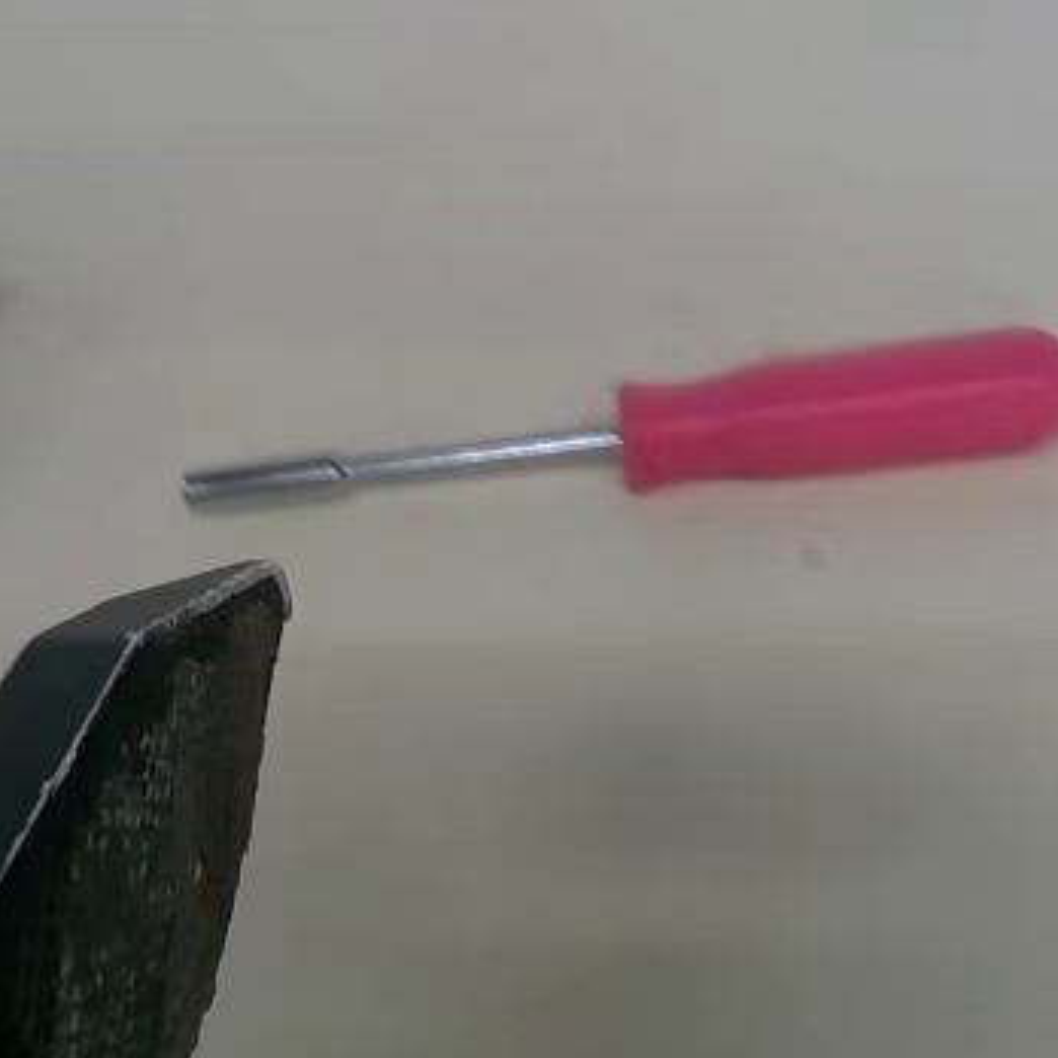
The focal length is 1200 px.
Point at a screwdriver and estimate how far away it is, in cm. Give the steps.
Location: (983, 393)
Endpoints: (625, 384), (639, 489)
Apparent size = √((639 − 625)² + (489 − 384)²) = 106 px
Real size ≈ 2.0 cm
Distance from the camera = focal length × real size / apparent size = 1200 × 2.0 / 106 = 22.6 cm
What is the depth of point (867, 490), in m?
0.224
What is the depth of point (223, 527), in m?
0.239
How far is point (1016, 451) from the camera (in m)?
0.222
